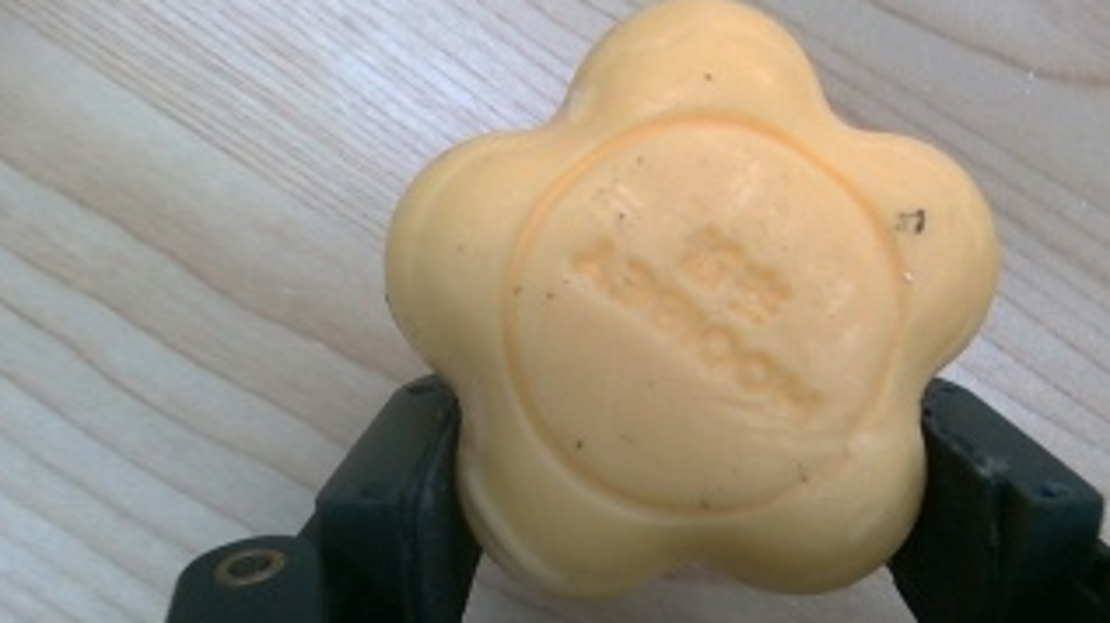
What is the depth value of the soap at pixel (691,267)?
Its depth is about 6.6 centimetres.
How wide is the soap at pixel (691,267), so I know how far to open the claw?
Around 5.8 centimetres, I'd say.
